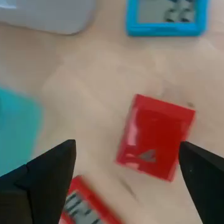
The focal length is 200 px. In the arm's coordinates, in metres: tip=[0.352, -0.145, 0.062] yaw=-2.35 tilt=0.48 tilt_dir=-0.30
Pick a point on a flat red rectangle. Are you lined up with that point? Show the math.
Flat red rectangle: pixel (157, 137)
Where the gripper would land: (134, 143)
Error right in the picture ≈ 0.016 m
Error up in the picture ≈ 0.005 m
Picture right, in the arm's axes = (cos(yaw), sin(yaw)) = (cos(-2.35), sin(-2.35)) = (-0.703, -0.711)
Picture up, in the arm's axes = (-sin(yaw), cos(yaw)) = (0.711, -0.703)
Move = error right * picture right + error up * picture up = 0.016 * (-0.703, -0.711) + 0.005 * (0.711, -0.703) = (-0.008, -0.015) m
Goal = tip + move = (0.352, -0.145) + (-0.008, -0.015) = (0.344, -0.160) m
Length of the move = sqrt((-0.008)^2 + (-0.015)^2) = 0.017 m
Lined up (within 0.02 m)? 0.017 < 0.02, so yes
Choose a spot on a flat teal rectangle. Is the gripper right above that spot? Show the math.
Flat teal rectangle: pixel (14, 127)
Where the gripper would land: (134, 143)
Error right in the picture ≈ -0.122 m
Error up in the picture ≈ 0.013 m
Picture right, in the arm's axes = (cos(yaw), sin(yaw)) = (cos(-2.35), sin(-2.35)) = (-0.703, -0.711)
Picture up, in the arm's axes = (-sin(yaw), cos(yaw)) = (0.711, -0.703)
Move = error right * picture right + error up * picture up = -0.122 * (-0.703, -0.711) + 0.013 * (0.711, -0.703) = (0.095, 0.078) m
Goal = tip + move = (0.352, -0.145) + (0.095, 0.078) = (0.447, -0.067) m
Length of the move = sqrt(0.095^2 + 0.078^2) = 0.123 m
Lined up (within 0.02 m)? 0.123 >= 0.02, so no
